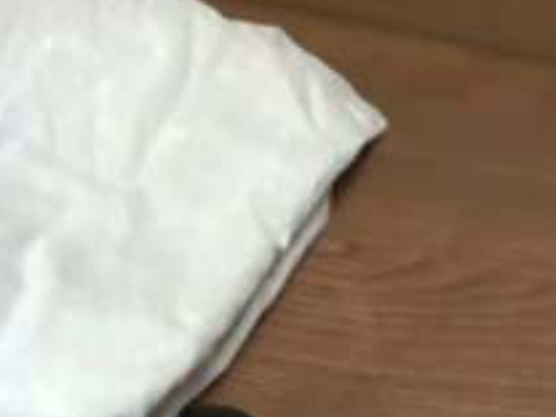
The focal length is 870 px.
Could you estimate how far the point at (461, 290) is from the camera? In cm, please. approx. 37.9 cm
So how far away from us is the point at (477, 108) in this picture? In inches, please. approx. 20.6 in
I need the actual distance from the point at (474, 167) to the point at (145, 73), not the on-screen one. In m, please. approx. 0.175 m
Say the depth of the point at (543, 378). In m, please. approx. 0.335 m
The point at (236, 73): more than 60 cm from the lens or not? no
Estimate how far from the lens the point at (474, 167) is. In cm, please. approx. 46.7 cm
